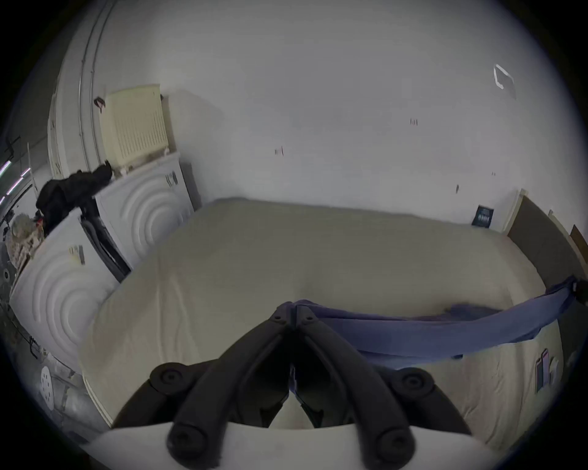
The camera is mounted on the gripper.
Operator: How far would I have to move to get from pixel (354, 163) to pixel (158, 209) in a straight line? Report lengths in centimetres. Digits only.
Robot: 101.8
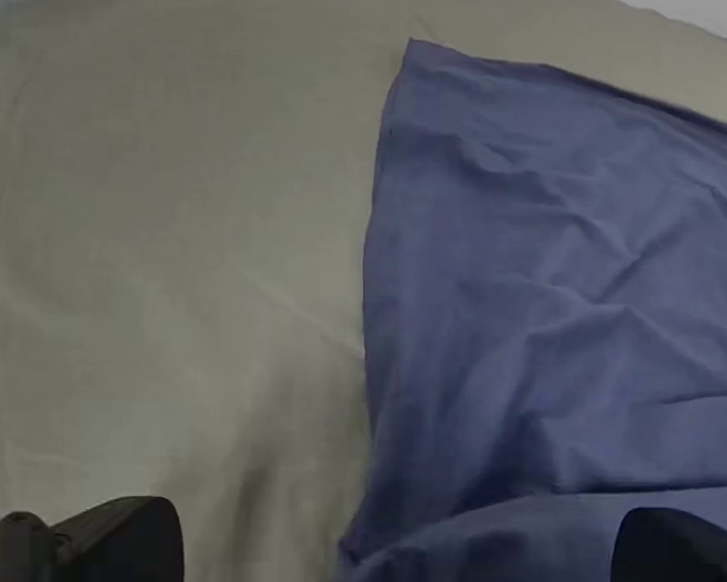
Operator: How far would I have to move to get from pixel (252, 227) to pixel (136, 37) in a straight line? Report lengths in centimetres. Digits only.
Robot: 37.2
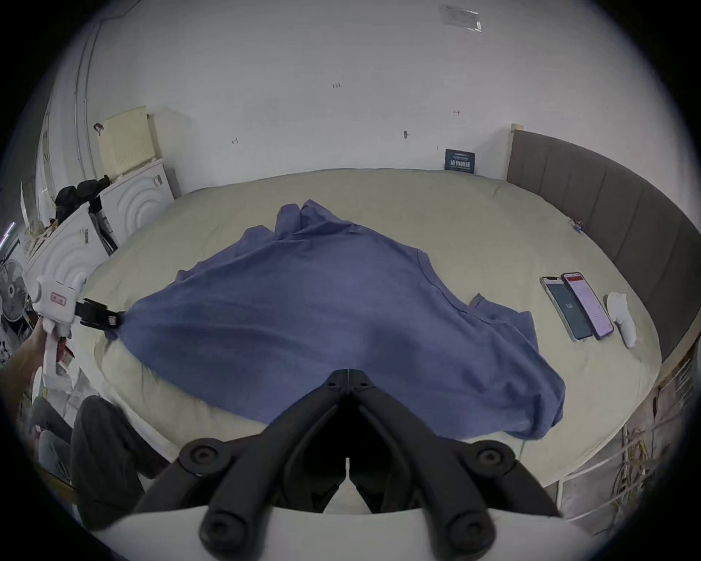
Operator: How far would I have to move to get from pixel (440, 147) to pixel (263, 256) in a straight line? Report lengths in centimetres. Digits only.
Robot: 106.0
